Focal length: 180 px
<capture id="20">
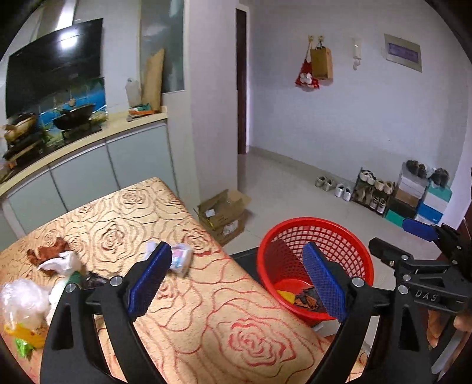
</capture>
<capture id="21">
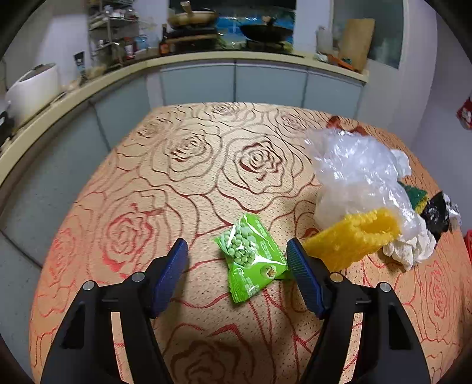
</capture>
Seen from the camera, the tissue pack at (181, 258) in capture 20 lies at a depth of 22 centimeters.
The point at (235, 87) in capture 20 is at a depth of 88 centimeters.
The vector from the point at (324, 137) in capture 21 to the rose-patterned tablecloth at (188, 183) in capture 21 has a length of 14 centimeters.
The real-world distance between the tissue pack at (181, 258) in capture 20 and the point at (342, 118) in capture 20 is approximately 185 centimeters.
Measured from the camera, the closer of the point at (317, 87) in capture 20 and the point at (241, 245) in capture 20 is the point at (241, 245) in capture 20.
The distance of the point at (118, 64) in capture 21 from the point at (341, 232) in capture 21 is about 113 centimeters.
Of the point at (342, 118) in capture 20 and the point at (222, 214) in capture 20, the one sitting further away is the point at (342, 118) in capture 20.
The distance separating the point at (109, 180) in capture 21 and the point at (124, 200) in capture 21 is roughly 5 centimeters.
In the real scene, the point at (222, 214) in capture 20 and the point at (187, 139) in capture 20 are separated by 46 centimeters, point to point.
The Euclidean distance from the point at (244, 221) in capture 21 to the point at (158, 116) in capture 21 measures 31 centimeters.
